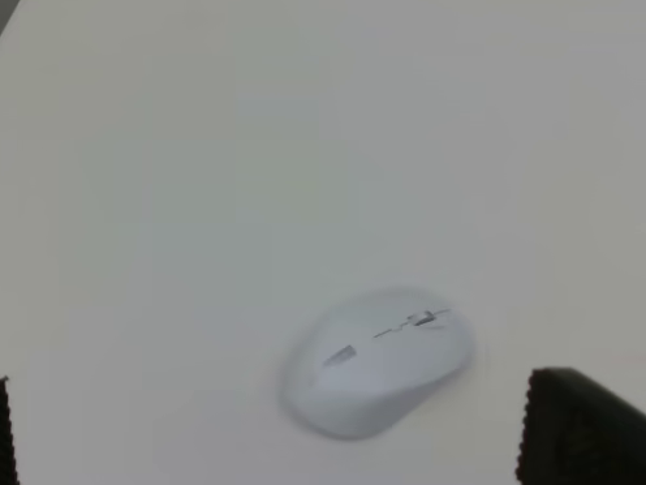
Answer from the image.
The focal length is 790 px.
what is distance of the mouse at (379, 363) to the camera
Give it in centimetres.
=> The mouse at (379, 363) sits about 40.0 cm away.
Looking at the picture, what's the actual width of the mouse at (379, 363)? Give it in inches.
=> Best guess: 2.5 in.
